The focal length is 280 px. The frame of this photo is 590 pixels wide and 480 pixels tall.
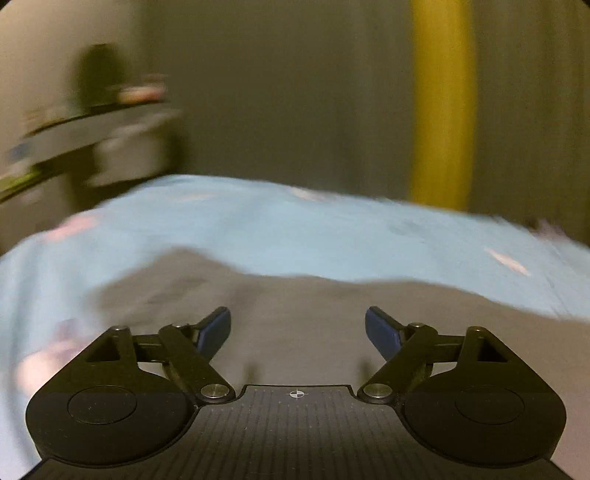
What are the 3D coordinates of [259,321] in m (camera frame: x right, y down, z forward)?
(-0.037, 0.076, 0.270)

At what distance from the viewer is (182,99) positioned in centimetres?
150.2

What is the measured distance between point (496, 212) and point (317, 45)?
3.892ft

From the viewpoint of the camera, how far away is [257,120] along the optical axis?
1381 mm

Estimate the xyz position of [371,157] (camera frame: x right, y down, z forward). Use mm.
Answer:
(358, -416, 1237)

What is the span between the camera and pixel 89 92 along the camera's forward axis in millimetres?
1312

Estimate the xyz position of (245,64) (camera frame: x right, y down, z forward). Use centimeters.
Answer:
(-27.3, -97.1, 124.4)

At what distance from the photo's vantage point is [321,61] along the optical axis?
3.614ft

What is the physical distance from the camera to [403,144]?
114.4 cm

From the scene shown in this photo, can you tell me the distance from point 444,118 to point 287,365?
1.21 m

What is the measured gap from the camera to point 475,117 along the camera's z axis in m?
0.96

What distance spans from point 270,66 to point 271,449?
1509 millimetres

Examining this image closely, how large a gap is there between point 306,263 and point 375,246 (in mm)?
129

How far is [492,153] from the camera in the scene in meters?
1.00

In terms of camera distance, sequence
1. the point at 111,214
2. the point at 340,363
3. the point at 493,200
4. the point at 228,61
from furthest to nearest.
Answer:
1. the point at 228,61
2. the point at 493,200
3. the point at 111,214
4. the point at 340,363

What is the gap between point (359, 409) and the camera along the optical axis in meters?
0.05

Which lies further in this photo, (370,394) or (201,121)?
(201,121)

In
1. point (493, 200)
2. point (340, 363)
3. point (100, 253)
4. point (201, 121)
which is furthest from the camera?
point (201, 121)

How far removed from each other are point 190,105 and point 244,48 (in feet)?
1.72

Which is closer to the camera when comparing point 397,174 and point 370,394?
point 370,394

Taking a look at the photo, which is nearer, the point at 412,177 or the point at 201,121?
the point at 412,177

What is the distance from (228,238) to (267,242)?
6.6 centimetres

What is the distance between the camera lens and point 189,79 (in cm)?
141.2
